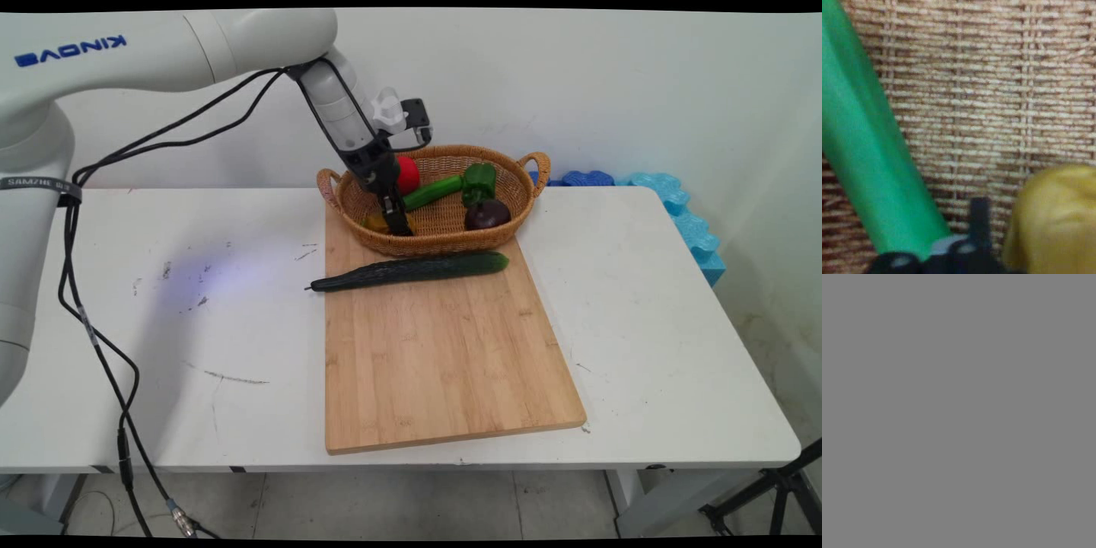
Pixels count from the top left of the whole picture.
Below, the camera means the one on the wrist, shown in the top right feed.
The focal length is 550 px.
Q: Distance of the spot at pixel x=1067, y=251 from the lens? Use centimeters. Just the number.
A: 17.5
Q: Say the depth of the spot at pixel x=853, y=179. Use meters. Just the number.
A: 0.210
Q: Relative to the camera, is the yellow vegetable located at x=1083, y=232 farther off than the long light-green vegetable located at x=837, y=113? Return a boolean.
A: false
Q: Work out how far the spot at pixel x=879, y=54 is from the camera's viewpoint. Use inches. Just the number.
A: 9.4
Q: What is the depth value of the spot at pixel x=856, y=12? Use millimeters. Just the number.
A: 237
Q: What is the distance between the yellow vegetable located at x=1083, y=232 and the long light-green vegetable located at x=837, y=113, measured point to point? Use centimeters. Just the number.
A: 10.0
